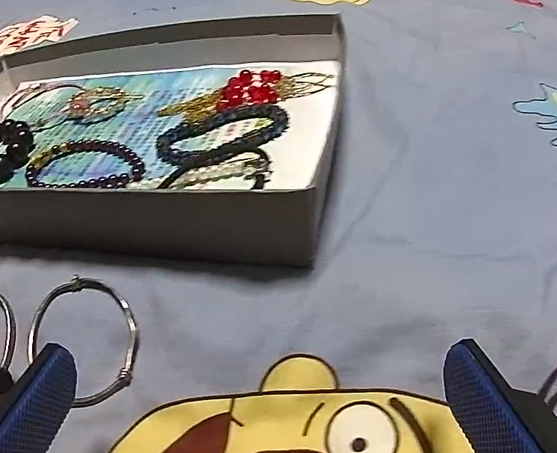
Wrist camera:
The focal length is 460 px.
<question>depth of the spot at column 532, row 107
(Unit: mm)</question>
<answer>It's roughly 247 millimeters from the lens.</answer>
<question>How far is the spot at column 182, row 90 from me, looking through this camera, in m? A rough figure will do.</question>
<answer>The spot at column 182, row 90 sits about 0.29 meters away.</answer>
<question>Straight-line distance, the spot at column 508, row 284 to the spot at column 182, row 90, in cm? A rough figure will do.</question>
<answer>Somewhere around 23 centimeters.</answer>
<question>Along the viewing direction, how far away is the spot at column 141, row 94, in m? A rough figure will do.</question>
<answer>The depth is 0.30 meters.</answer>
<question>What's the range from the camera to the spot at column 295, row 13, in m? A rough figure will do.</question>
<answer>Looks like 0.39 meters.</answer>
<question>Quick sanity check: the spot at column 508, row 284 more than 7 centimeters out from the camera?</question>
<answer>Yes.</answer>
